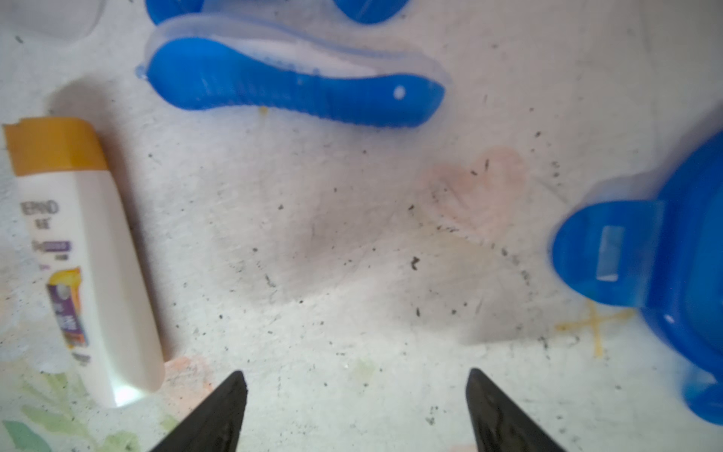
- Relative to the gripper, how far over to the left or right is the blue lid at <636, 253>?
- 0.09 m right
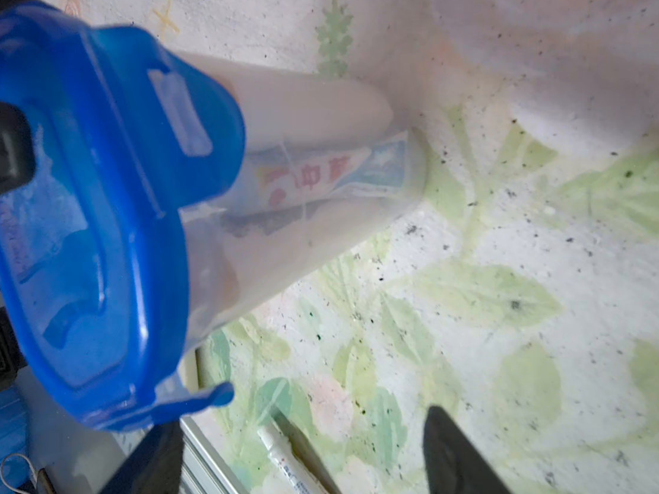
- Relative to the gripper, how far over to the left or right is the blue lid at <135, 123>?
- 0.03 m left
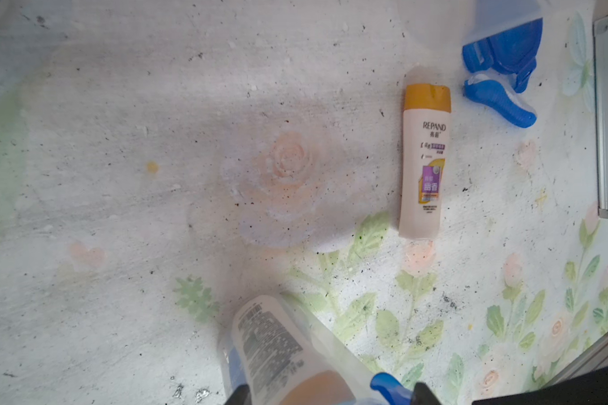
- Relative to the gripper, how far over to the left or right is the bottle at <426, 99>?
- 0.07 m right
